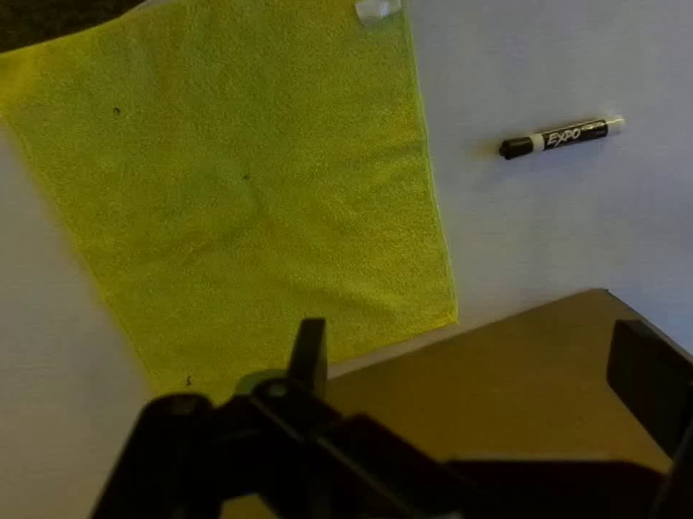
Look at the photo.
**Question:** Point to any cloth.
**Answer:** 252,202

